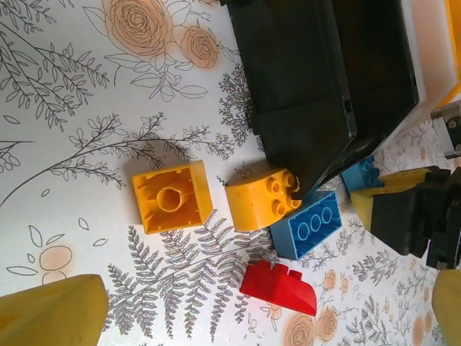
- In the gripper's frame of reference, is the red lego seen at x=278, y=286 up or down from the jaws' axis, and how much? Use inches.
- The up/down offset of the red lego seen at x=278, y=286 from the tool axis, in the gripper's own frame, is 3.4 in down.
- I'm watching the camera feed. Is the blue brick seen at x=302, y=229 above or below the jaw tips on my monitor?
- In the photo, the blue brick seen at x=302, y=229 is above the jaw tips.
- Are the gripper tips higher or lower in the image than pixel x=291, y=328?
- The gripper tips are higher in the image.
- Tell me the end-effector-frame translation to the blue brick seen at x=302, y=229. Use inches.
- The TCP reaches the blue brick seen at x=302, y=229 after a tool-frame translation of 1.1 in to the right, 3.1 in down and 5.2 in forward.
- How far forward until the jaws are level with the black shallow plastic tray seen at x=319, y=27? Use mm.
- 124 mm more.
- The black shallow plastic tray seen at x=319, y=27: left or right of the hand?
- Hmm, right.
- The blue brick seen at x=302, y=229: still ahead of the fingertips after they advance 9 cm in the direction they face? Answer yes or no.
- Yes.
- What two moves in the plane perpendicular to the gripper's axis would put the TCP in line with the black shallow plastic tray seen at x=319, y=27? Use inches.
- Move the gripper 1.1 in to the right and 2.5 in up.
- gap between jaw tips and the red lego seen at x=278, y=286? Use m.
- Approximately 0.119 m.
